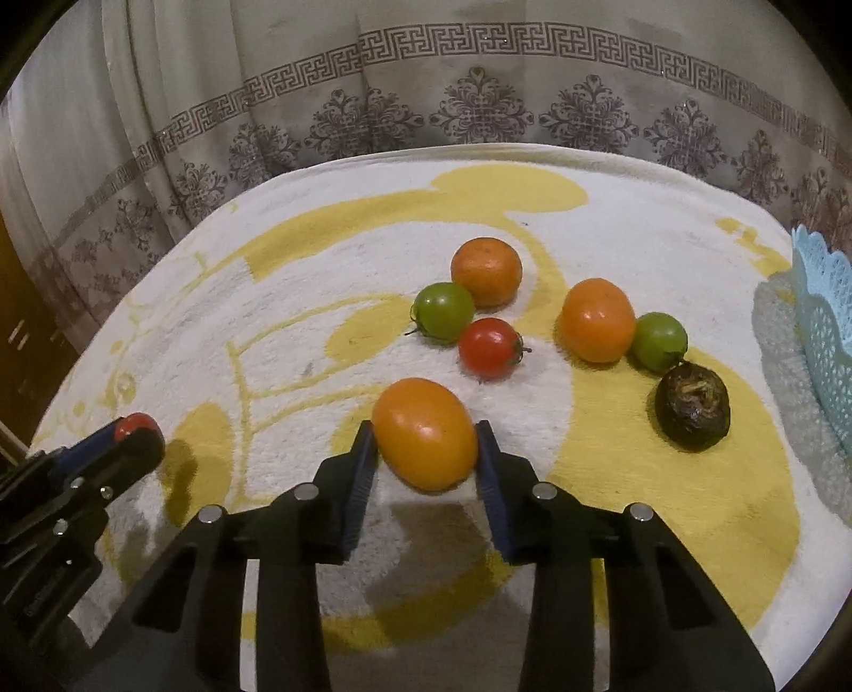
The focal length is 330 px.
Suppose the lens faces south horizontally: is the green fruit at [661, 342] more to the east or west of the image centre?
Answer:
west
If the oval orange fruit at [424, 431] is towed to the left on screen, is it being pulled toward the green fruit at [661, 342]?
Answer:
no
